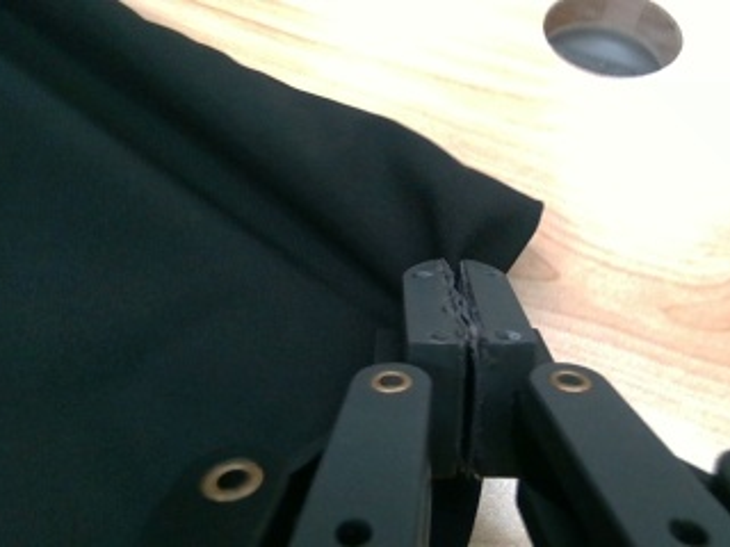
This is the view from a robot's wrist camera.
pixel (26, 523) to the cloth at (99, 229) straight line (centimeters):
7.0
pixel (174, 420) to pixel (612, 404) straight line (centimeters):
8.1
pixel (147, 94) to pixel (7, 23) straight line (centimeters):
7.2
pixel (571, 149) to pixel (208, 427) straight line (centimeters):
13.0
the cloth at (99, 229) range from camera (centimeters):
13.5
